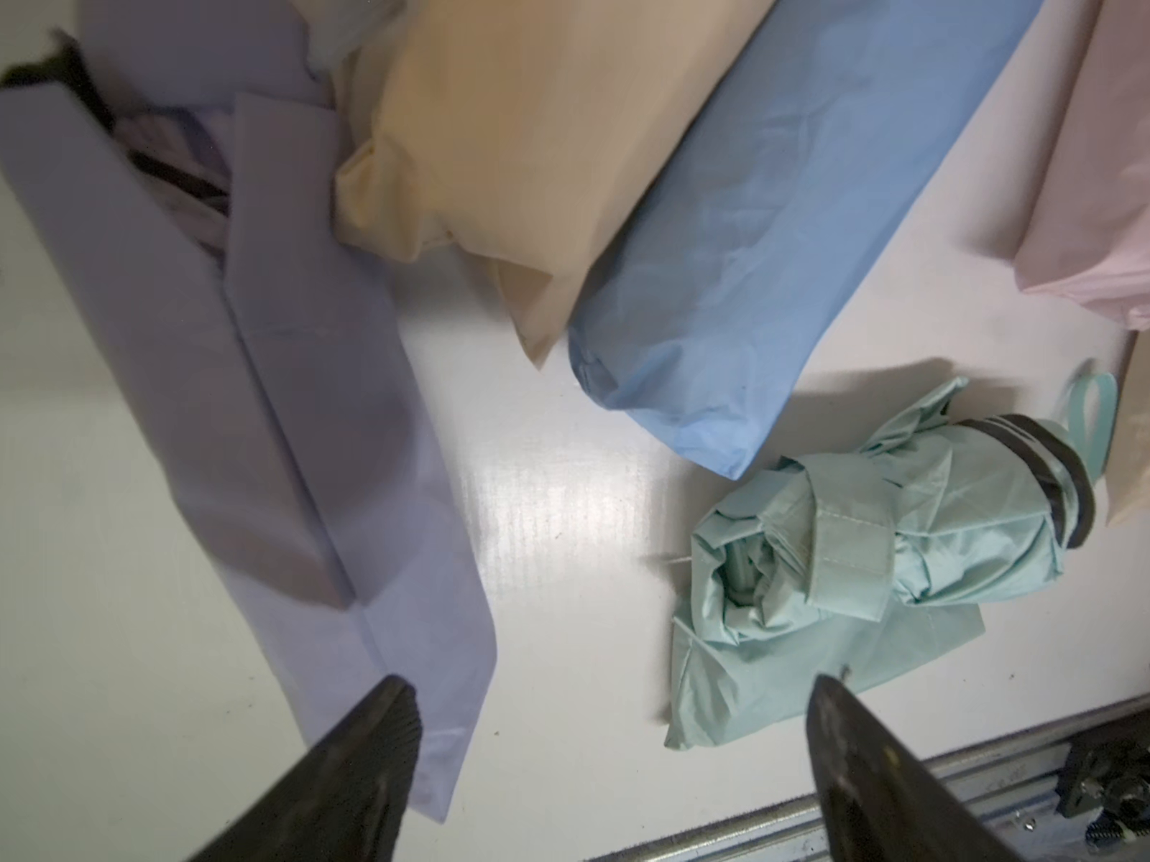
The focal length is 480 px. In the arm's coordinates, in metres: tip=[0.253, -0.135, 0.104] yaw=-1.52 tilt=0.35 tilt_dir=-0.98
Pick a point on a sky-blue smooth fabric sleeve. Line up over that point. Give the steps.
Sky-blue smooth fabric sleeve: at (841, 105)
Spot straight below the gripper: (536, 502)
Gap right in the picture ~ 0.077 m
Gap up in the picture ~ 0.116 m
Picture right, in the arm's axes = (cos(yaw), sin(yaw)) = (cos(-1.52), sin(-1.52)) = (0.051, -0.999)
Picture up, in the arm's axes = (-sin(yaw), cos(yaw)) = (0.999, 0.051)
Move = gap right * picture right + gap up * picture up = 0.077 * (0.051, -0.999) + 0.116 * (0.999, 0.051) = (0.120, -0.071) m
Goal = tip + move = (0.253, -0.135) + (0.120, -0.071) = (0.373, -0.206) m
Length of the move = sqrt(0.120**2 + (-0.071)**2) = 0.139 m
Already lined up (within 0.02 m)? 0.139 >= 0.02, so no
